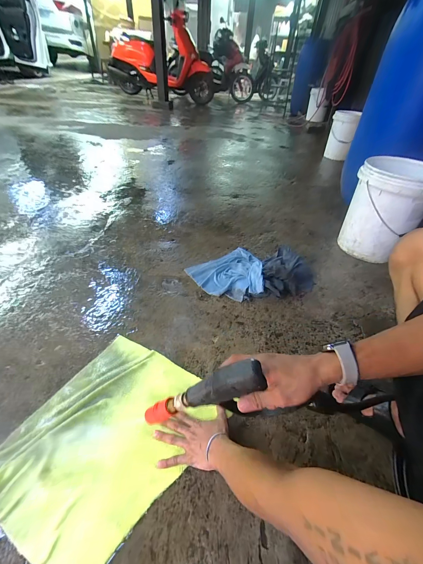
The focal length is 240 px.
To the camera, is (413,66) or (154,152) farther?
(154,152)

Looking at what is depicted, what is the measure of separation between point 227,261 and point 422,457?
80.1 cm

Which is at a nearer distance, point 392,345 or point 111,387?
point 392,345

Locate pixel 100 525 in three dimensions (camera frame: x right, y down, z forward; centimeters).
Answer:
(-19.0, 42.1, 43.2)

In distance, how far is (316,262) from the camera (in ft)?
3.43

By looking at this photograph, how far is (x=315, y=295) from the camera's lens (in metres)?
0.89

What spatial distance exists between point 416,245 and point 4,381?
94.1 centimetres

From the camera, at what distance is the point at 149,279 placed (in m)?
0.94

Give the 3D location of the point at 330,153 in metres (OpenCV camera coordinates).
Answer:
(1.190, -1.279, 2.358)

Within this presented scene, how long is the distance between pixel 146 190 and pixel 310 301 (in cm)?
124.5

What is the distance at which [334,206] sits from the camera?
143.9 cm

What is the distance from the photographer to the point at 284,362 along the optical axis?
1.045 ft

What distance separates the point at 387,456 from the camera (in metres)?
0.51

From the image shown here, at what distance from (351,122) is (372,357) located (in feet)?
8.45

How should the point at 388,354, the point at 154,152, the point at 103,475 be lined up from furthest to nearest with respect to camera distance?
the point at 154,152 > the point at 103,475 > the point at 388,354

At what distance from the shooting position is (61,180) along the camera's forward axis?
1647 mm

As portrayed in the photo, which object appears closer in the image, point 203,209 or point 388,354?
point 388,354

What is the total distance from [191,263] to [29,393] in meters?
0.64

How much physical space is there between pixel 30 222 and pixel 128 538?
4.295ft

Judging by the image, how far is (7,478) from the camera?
1.568ft

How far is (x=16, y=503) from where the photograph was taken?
1.493ft

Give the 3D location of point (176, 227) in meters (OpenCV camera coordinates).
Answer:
(-0.174, -0.275, 1.242)

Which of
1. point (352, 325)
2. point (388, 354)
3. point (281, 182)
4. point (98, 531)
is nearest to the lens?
point (388, 354)
